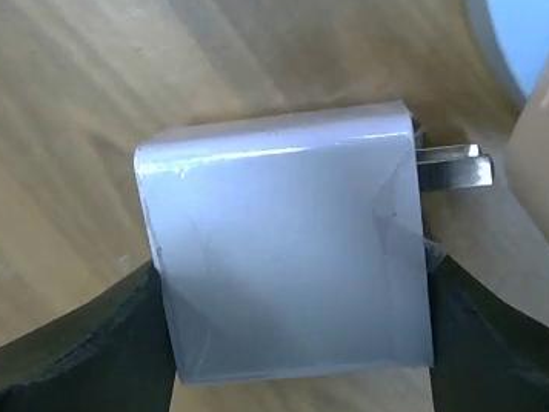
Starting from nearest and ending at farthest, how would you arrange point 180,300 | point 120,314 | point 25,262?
point 120,314 → point 180,300 → point 25,262

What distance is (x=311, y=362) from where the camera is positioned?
13.0 cm

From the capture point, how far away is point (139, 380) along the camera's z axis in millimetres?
116

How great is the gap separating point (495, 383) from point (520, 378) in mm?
11

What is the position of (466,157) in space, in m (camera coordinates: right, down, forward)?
(0.042, -0.011, 0.129)

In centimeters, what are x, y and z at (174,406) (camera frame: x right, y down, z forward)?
(-2.8, 5.7, 17.7)

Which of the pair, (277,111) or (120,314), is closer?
(120,314)

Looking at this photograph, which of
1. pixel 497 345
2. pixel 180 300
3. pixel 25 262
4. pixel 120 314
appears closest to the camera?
pixel 497 345

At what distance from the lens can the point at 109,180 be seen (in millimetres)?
158

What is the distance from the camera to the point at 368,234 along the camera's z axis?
0.394 feet

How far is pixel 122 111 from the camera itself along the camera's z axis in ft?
0.498

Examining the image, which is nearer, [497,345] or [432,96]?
[497,345]

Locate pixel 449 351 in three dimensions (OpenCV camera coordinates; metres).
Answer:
(0.033, 0.027, 0.113)

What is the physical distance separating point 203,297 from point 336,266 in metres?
0.028

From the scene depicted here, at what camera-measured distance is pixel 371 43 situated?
0.445ft

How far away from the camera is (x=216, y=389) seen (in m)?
0.173

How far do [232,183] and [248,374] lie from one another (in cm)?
4.2

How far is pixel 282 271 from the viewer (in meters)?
0.124

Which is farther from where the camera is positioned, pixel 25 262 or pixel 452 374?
pixel 25 262

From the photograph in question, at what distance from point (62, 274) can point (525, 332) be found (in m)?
0.124

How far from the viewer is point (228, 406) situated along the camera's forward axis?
0.174 metres

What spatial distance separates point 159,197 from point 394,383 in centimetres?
8.4
